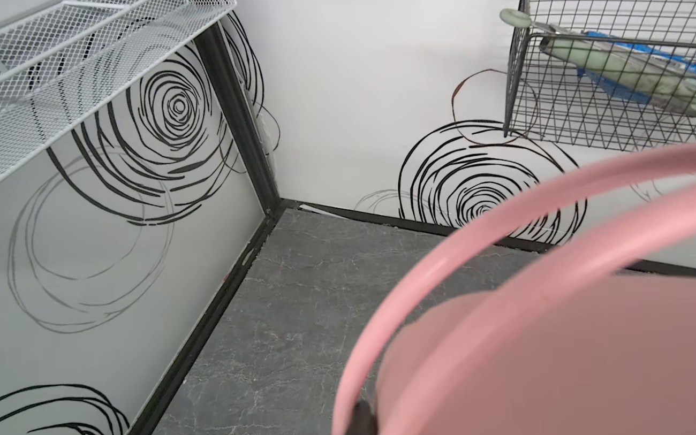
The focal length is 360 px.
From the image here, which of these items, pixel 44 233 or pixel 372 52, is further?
pixel 372 52

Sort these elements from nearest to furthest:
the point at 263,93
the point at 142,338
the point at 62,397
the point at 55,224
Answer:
the point at 55,224 < the point at 62,397 < the point at 142,338 < the point at 263,93

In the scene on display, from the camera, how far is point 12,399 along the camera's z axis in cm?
40.5

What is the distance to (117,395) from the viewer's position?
1.700ft

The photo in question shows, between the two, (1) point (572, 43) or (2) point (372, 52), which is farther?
(2) point (372, 52)

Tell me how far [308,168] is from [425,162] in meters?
0.234

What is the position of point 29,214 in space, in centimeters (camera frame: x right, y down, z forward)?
(-31.8, -0.4, 39.4)

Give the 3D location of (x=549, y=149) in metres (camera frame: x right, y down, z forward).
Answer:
(0.303, -0.096, 0.507)

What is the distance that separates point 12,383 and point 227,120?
1.347ft

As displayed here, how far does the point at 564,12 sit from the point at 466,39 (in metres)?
0.119

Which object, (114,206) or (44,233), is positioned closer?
(44,233)

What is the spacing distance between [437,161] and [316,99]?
0.223 metres

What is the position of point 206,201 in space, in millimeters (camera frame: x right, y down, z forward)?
(-230, -25, 621)

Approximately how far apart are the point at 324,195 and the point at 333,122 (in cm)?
16.7

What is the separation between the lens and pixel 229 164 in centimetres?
65.5

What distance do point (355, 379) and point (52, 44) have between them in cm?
41.6

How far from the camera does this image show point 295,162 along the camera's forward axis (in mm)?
711

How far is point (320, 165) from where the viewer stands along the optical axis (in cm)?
69.3

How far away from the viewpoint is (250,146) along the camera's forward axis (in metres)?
0.659

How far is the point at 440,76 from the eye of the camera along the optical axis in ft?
1.623

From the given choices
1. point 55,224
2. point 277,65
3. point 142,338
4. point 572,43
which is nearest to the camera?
point 572,43

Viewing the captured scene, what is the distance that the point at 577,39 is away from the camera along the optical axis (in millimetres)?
238

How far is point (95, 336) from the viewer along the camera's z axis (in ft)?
1.564
